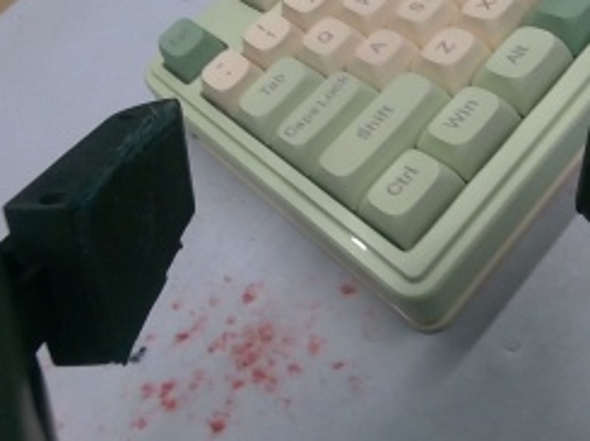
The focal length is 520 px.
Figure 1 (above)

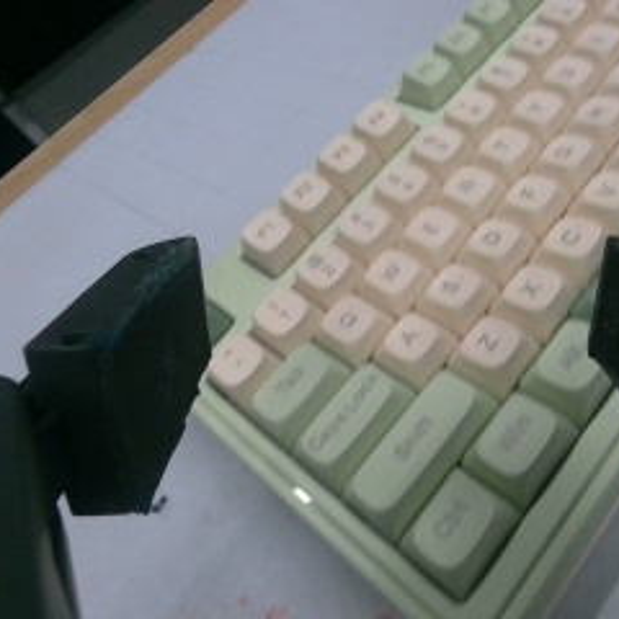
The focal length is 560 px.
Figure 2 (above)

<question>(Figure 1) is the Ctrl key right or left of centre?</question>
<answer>right</answer>
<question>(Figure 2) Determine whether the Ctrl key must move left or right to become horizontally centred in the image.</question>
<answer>left</answer>
